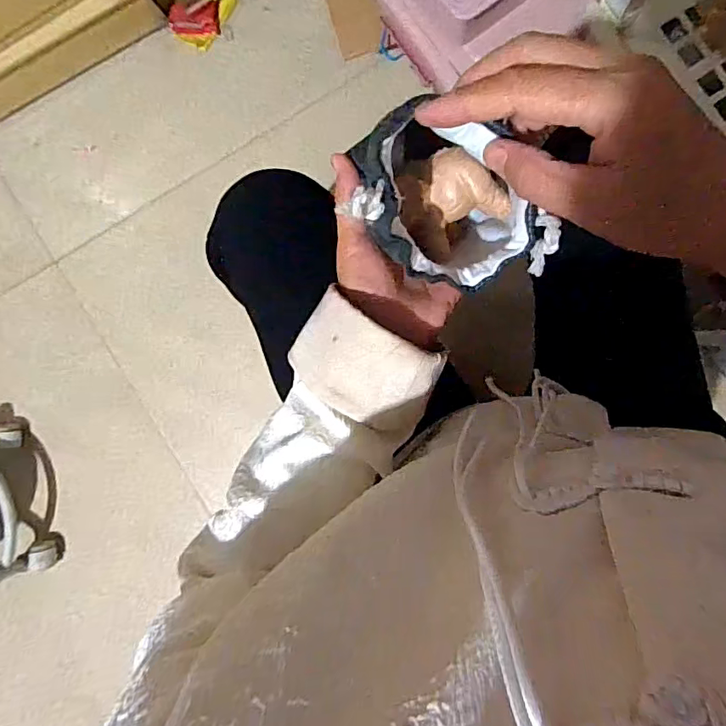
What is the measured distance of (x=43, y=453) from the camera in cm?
109.2

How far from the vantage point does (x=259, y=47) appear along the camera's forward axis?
1.03 m

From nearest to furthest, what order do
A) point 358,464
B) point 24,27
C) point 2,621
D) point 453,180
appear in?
point 453,180 < point 358,464 < point 24,27 < point 2,621

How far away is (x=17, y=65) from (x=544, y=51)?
1050 mm

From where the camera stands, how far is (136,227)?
1038 mm

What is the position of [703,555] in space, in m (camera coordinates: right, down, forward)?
(0.131, 0.072, 0.193)

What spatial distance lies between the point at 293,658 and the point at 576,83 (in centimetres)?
24.1

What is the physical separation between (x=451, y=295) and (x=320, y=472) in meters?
0.14

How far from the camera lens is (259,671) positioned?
0.21 m

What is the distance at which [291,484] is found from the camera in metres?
0.36

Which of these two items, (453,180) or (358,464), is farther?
(358,464)

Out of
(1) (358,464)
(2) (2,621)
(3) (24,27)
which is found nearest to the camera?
(1) (358,464)

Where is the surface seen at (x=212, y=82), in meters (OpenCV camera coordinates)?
(-0.284, -0.561, 1.057)

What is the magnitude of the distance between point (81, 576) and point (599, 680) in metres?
1.16

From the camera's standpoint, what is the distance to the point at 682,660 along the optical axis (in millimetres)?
154

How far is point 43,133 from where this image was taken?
1.05m

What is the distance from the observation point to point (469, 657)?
0.19 metres

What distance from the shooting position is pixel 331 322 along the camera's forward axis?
1.098ft

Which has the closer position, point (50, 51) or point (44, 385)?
point (50, 51)

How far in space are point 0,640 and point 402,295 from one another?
106.7cm

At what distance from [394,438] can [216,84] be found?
973mm

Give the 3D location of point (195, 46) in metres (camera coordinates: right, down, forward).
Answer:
(-0.301, -0.600, 0.999)
